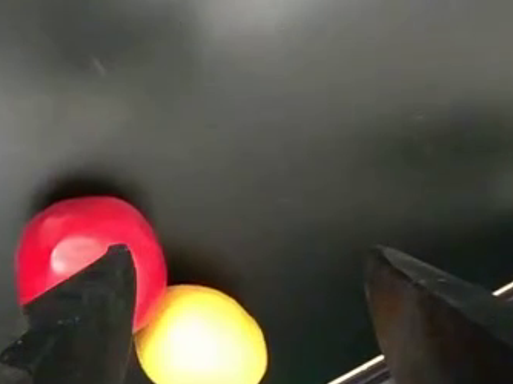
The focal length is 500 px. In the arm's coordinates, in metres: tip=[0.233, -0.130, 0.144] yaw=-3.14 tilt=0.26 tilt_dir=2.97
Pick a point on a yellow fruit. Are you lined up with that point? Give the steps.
Yellow fruit: at (198, 341)
Going straight down, the gripper lands at: (152, 105)
Error right in the image: about 0.011 m
Error up in the image: about -0.109 m
Image right, in the arm's axes = (cos(yaw), sin(yaw)) = (cos(-3.14), sin(-3.14)) = (-1.000, -0.002)
Image up, in the arm's axes = (-sin(yaw), cos(yaw)) = (0.002, -1.000)
Move = error right * image right + error up * image up = 0.011 * (-1.000, -0.002) + (-0.109) * (0.002, -1.000) = (-0.011, 0.109) m
New position = tip + move = (0.233, -0.130) + (-0.011, 0.109) = (0.222, -0.021) m
Distance to move = sqrt((-0.011)^2 + 0.109^2) = 0.110 m
Lined up (within 0.02 m)? 0.110 >= 0.02, so no
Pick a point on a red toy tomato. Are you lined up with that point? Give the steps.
Red toy tomato: at (72, 231)
Going straight down, the gripper lands at: (152, 105)
Error right in the image: about -0.042 m
Error up in the image: about -0.042 m
Image right, in the arm's axes = (cos(yaw), sin(yaw)) = (cos(-3.14), sin(-3.14)) = (-1.000, -0.002)
Image up, in the arm's axes = (-sin(yaw), cos(yaw)) = (0.002, -1.000)
Move = error right * image right + error up * image up = -0.042 * (-1.000, -0.002) + (-0.042) * (0.002, -1.000) = (0.042, 0.042) m
New position = tip + move = (0.233, -0.130) + (0.042, 0.042) = (0.275, -0.088) m
Distance to move = sqrt(0.042^2 + 0.042^2) = 0.059 m
Lined up (within 0.02 m)? 0.059 >= 0.02, so no
